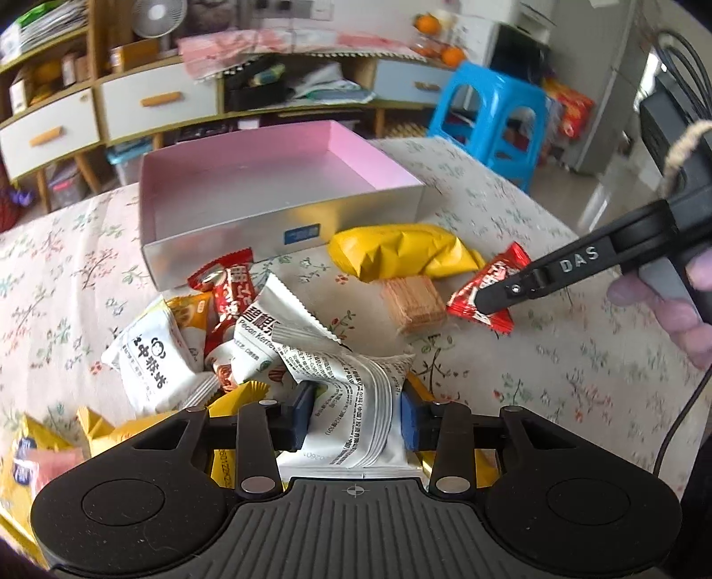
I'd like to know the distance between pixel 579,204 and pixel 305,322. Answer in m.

1.764

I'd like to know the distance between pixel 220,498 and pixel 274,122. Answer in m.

1.182

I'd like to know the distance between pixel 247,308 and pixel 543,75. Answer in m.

1.853

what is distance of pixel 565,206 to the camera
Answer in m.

1.313

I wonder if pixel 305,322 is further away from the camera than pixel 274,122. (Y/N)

N

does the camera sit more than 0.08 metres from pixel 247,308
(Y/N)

Y

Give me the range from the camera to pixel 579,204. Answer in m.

1.380

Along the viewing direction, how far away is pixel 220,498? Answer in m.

0.053

